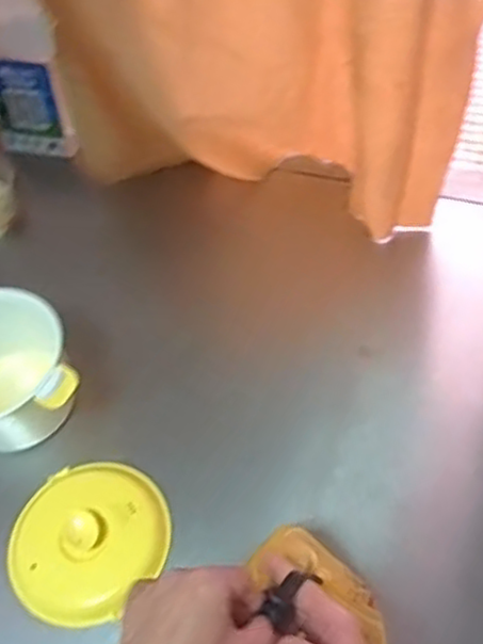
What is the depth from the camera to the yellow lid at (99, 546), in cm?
77.8
